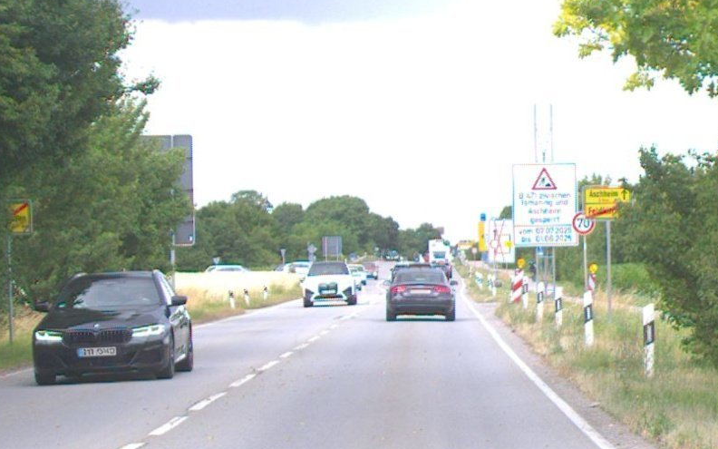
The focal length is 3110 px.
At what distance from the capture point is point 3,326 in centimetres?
5379

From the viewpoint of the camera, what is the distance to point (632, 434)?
2659 cm

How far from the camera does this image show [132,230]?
3006 inches

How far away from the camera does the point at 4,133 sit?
49.5 metres

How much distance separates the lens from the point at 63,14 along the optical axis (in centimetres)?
4969

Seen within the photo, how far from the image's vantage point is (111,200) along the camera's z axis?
2745 inches
